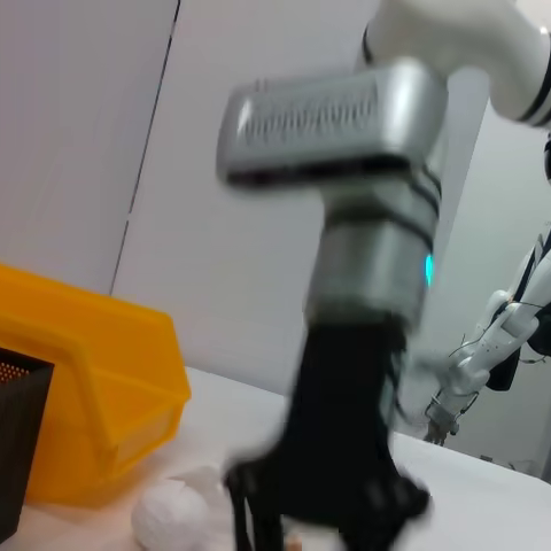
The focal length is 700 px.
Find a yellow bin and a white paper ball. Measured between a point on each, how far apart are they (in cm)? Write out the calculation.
Yellow bin: pixel (118, 393), depth ≈ 59.2 cm
White paper ball: pixel (171, 511), depth ≈ 47.2 cm
Difference across the image ≈ 9.6 cm
Depth difference = 59.2 - 47.2 = 12.0 cm
Total distance = √(difference across the image² + depth difference²) = √(9.6² + 12.0²) = 15.4 cm
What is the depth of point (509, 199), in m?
2.600
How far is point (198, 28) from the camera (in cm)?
89.4
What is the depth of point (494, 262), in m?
2.628
